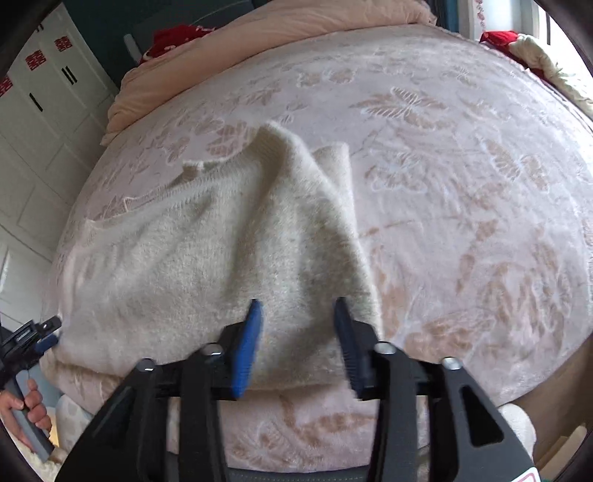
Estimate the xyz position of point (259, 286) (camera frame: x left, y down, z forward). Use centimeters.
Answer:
(2.4, 2.4, 14.4)

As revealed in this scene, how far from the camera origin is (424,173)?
0.19 m

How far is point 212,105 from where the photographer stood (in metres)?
0.44

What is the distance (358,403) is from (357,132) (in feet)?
0.90

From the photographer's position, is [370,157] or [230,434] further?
[370,157]

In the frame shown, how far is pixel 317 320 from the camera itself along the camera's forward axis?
131mm

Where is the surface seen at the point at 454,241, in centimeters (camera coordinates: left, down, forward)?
(-12.6, -0.6, 15.4)

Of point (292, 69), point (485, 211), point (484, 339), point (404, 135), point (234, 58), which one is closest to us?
point (484, 339)

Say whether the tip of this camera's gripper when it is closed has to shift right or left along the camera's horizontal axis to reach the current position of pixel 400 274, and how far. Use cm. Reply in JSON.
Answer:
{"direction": "right", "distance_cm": 7.4}

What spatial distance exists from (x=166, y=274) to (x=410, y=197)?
22.2 centimetres

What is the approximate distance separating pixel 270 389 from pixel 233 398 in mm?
98

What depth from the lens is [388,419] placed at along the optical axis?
4.4 centimetres

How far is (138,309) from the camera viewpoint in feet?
0.55

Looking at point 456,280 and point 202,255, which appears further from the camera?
point 202,255

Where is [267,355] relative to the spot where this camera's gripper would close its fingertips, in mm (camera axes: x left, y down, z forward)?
(20, 29, 1)

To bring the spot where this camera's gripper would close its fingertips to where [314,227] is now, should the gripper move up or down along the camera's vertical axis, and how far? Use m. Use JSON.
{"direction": "up", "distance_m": 0.051}

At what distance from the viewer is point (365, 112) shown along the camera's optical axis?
10.54 inches

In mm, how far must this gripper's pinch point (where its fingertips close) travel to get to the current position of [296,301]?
10

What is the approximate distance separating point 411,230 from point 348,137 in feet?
0.47

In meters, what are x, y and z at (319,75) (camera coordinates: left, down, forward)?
(-0.044, -0.360, 0.377)

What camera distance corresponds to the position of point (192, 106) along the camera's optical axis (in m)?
0.50

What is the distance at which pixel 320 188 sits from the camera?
162 millimetres

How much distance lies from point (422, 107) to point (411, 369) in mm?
340

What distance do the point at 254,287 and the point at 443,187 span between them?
18.8cm

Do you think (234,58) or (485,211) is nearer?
(485,211)

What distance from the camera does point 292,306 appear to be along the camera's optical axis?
0.14 meters

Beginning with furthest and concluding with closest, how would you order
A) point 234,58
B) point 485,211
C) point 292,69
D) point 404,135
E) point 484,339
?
point 234,58
point 292,69
point 404,135
point 485,211
point 484,339
